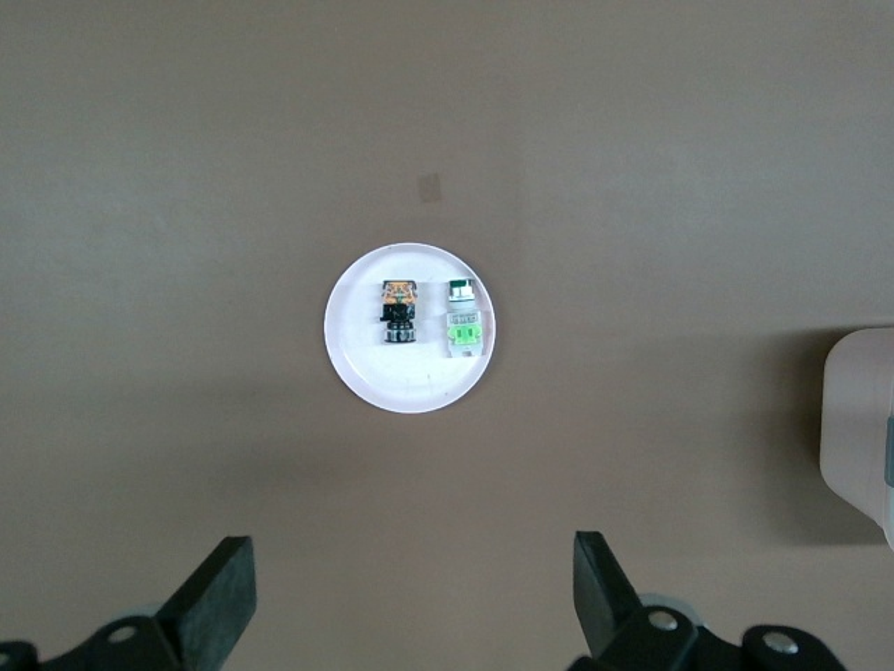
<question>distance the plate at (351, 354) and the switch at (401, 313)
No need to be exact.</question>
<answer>The direct distance between the plate at (351, 354) and the switch at (401, 313) works out to 3 inches.</answer>
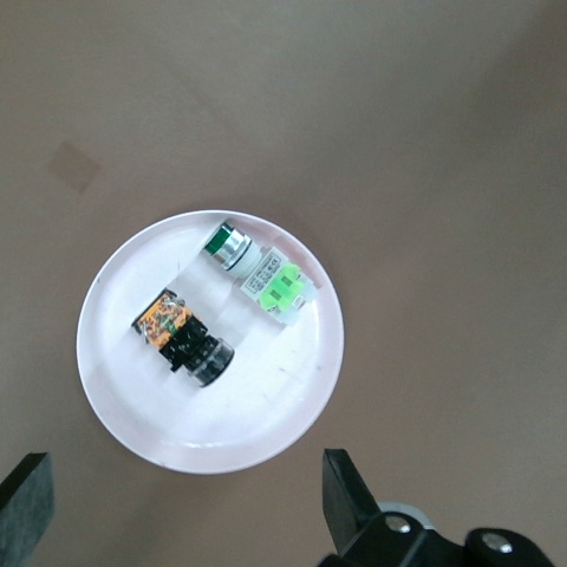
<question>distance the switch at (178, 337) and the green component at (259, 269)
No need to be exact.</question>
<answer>The direct distance between the switch at (178, 337) and the green component at (259, 269) works out to 3 inches.</answer>
